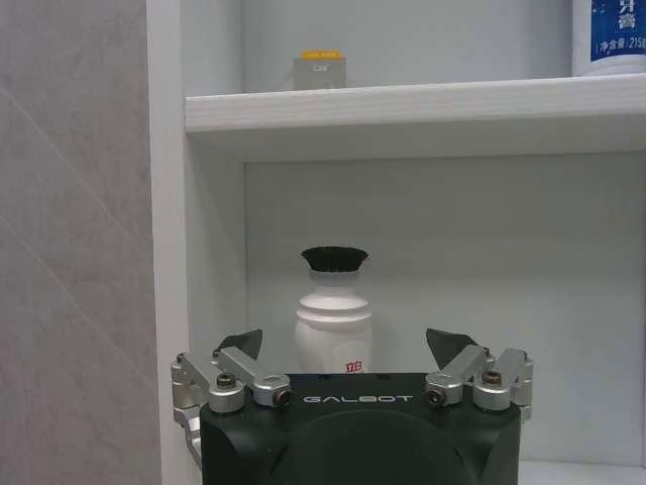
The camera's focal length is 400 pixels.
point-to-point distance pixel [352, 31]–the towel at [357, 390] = no towel visible
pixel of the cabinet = [404, 107]
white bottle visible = yep
